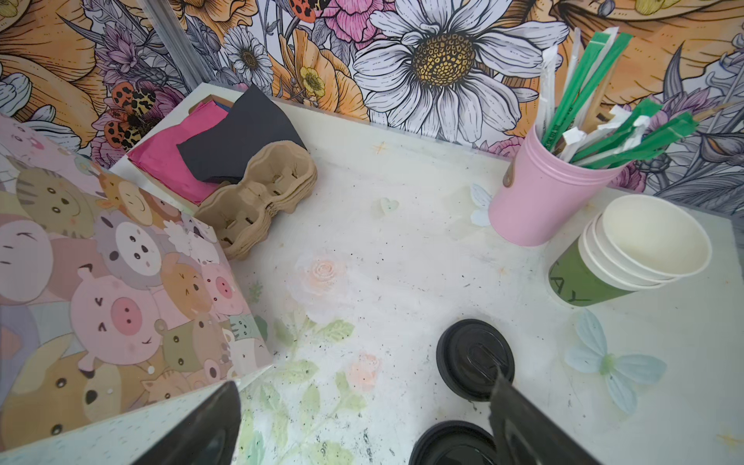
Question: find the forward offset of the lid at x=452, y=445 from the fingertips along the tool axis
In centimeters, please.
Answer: Roughly 5.7 cm.

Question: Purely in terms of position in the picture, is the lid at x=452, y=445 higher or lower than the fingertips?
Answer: The lid at x=452, y=445 is lower in the picture.

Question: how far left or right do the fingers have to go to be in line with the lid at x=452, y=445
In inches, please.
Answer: Approximately 2.9 in to the right.

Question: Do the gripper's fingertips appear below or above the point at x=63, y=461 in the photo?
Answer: The gripper's fingertips appear above the point at x=63, y=461 in the photo.

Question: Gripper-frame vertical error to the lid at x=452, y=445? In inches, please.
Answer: Shift 5.5 in down.

